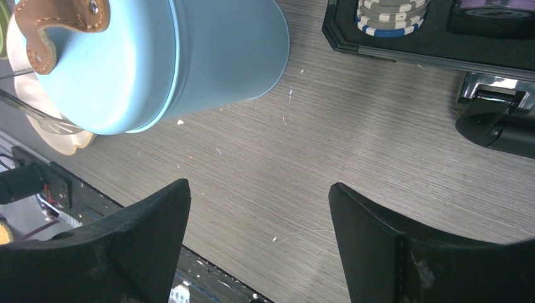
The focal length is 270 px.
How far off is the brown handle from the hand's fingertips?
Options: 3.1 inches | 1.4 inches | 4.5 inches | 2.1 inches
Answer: 4.5 inches
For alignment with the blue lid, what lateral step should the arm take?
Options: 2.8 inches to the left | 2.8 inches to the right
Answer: 2.8 inches to the left
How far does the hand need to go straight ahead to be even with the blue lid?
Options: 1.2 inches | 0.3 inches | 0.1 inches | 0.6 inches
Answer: 1.2 inches
